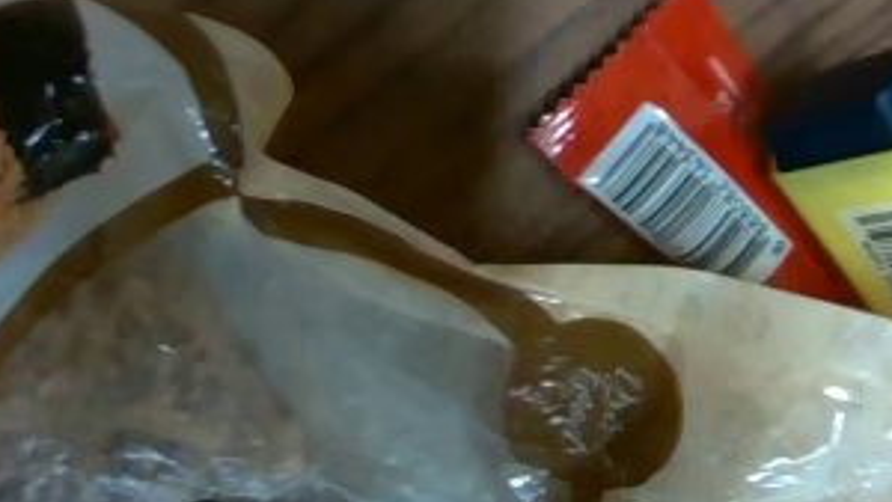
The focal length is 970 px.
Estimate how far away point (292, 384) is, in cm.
12.0
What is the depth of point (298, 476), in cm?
12.3
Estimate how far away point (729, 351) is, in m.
0.13
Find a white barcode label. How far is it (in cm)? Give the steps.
Location: (658, 179)
Endpoints: (654, 243), (723, 173)
Size in pixels = √((723 − 654)² + (243 − 173)²) = 98 px
Real size ≈ 1.5 cm
Distance from the camera = focal length × real size ÷ size in pixels = 970 × 1.5 ÷ 98 = 14.8 cm
